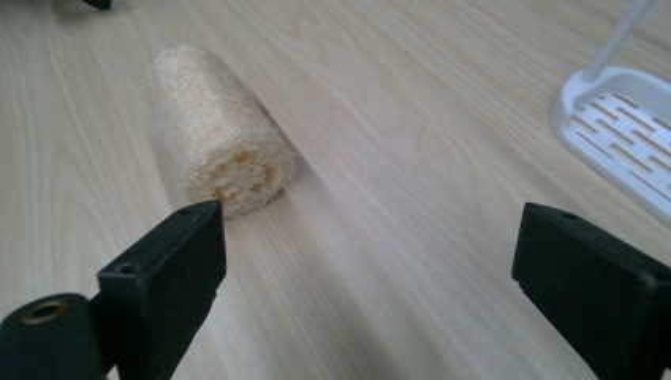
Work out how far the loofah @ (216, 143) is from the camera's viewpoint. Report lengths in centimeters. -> About 13.1 cm from the camera.
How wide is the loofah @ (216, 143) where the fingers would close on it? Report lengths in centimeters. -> It measures about 4.4 cm.
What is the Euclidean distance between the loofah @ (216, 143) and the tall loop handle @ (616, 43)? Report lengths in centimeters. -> Roughly 19.8 cm.
